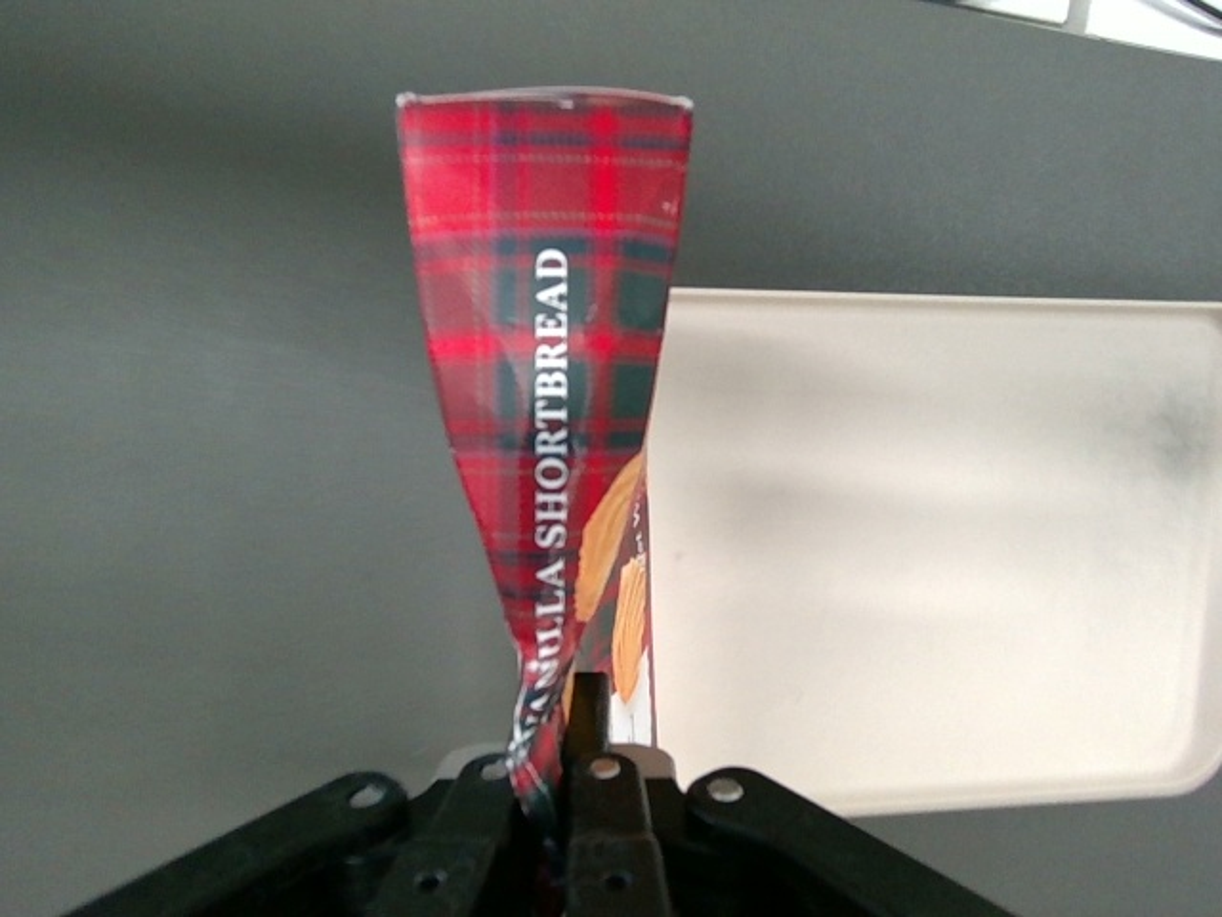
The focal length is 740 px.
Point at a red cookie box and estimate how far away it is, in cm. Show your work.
Location: (543, 344)
Opposite edges: (545, 92), (545, 810)
Apparent span = 810 - 92 = 718 px
Physical span ≈ 10.1 cm
Distance from the camera = focal length × physical span / apparent span = 740 × 10.1 / 718 = 10.4 cm
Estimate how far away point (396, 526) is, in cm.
35.0
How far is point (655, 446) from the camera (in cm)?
36.0
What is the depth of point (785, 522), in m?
0.370
